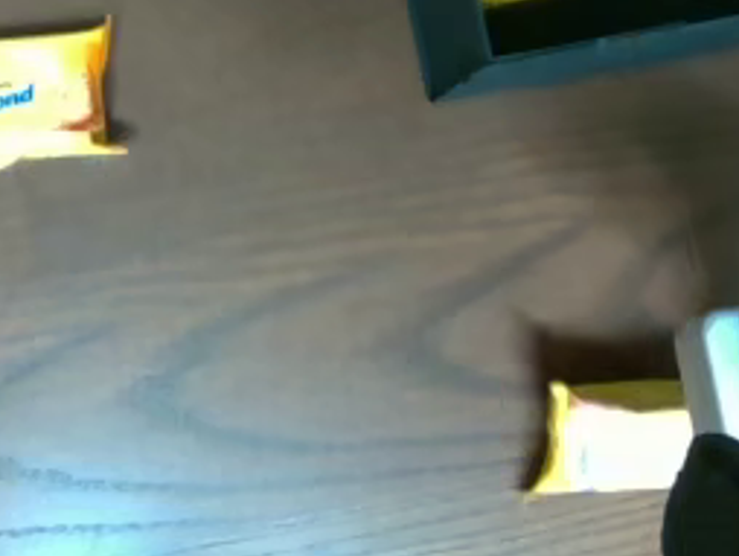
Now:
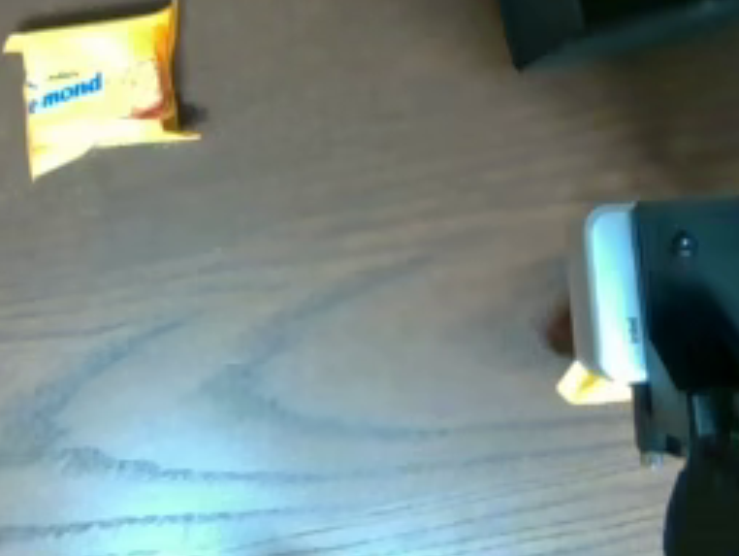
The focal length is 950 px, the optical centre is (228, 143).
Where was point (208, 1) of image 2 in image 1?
[140, 23]
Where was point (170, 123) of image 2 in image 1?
[98, 137]
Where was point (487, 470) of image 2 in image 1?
[390, 484]
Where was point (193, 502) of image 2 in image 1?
[104, 512]
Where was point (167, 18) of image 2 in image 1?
[100, 37]
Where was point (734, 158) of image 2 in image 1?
[626, 193]
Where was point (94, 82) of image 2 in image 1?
[26, 94]
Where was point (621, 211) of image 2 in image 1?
moved
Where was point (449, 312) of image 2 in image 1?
[359, 330]
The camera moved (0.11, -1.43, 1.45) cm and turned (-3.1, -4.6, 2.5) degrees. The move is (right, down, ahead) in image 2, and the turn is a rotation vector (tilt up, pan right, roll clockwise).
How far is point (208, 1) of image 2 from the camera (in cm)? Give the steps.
Match in image 1: (140, 23)
Lens distortion: small
With the camera's turn undone = (140, 23) rotated by (3.1, 4.6, -2.5) degrees = (210, -27)
Parallax in y = -27 − 1 = -28 px
Pixels from centre = -27 − 143 = -170 px
Depth = (focal length × move down − pixels from centre × move ahead) / parallax = (950 × (-1.43) − (-170) × 1.45) / (-28) = (-1358.5 − (-246.5)) / (-28) = -1112 / (-28) = 39.7 cm
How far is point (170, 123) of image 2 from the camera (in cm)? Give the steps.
Match in image 1: (98, 137)
Lens distortion: small
With the camera's turn undone = (98, 137) rotated by (3.1, 4.6, -2.5) degrees = (174, 90)
Parallax in y = 90 − 123 = -33 px
Pixels from centre = 90 − 143 = -53 px
Depth = (focal length × move down − pixels from centre × move ahead) / parallax = (950 × (-1.43) − (-53) × 1.45) / (-33) = (-1358.5 − (-76.85)) / (-33) = -1281.65 / (-33) = 38.8 cm
